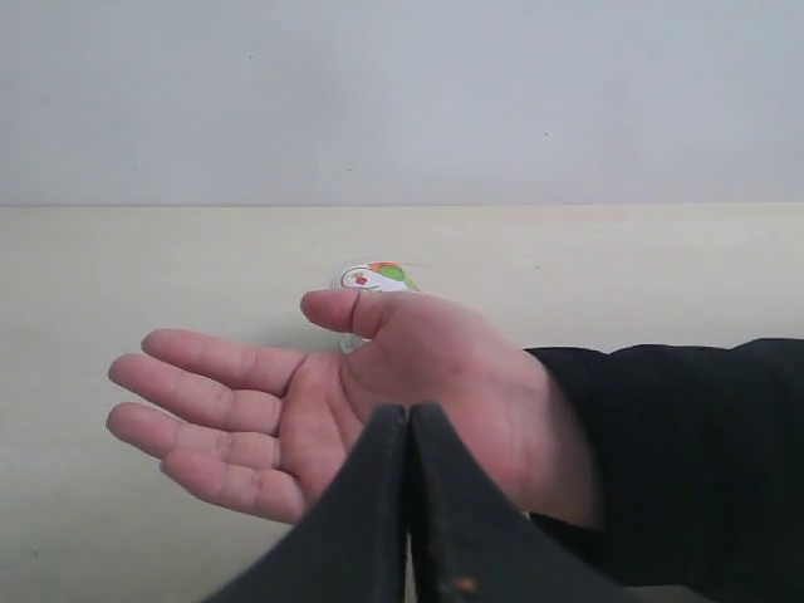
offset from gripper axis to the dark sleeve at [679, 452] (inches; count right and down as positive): 4, 2
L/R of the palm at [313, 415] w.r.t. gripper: left
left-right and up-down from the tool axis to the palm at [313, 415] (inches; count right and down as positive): -1, 2
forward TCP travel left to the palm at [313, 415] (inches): 4
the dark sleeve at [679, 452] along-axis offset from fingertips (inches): 3
